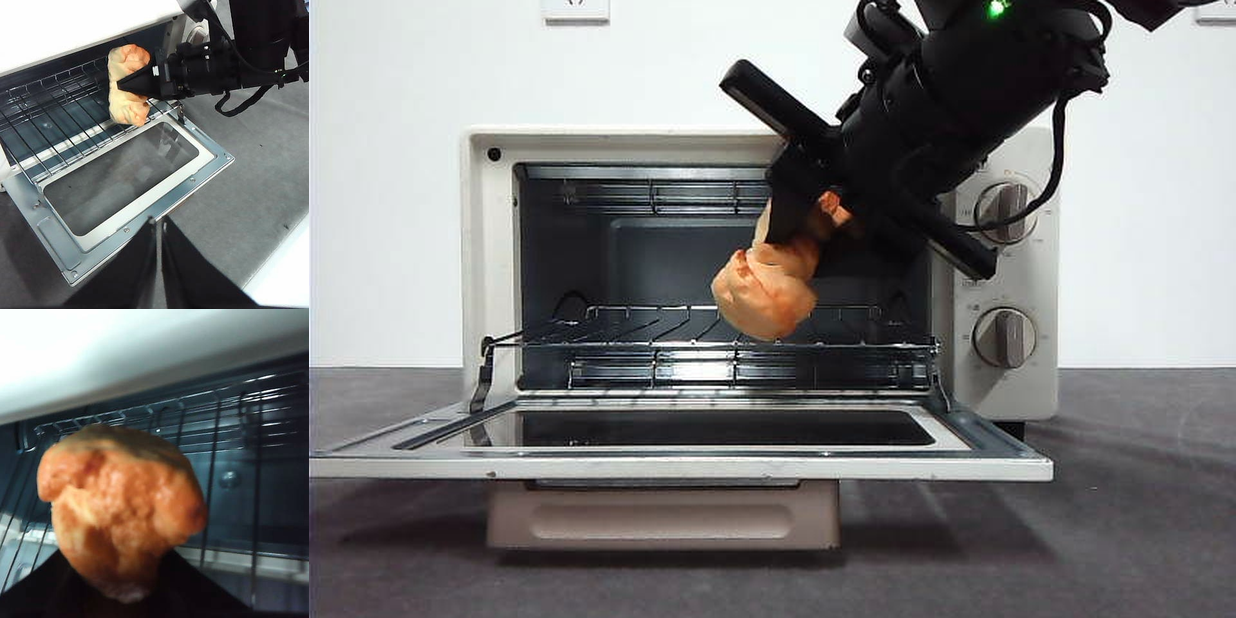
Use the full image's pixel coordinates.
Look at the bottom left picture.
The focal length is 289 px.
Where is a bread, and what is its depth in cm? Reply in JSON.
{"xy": [121, 515], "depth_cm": 7.5}
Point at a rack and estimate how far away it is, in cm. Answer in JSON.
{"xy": [224, 437], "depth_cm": 22.4}
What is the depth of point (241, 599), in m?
0.165
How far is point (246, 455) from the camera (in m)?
0.211
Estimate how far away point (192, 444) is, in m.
0.239
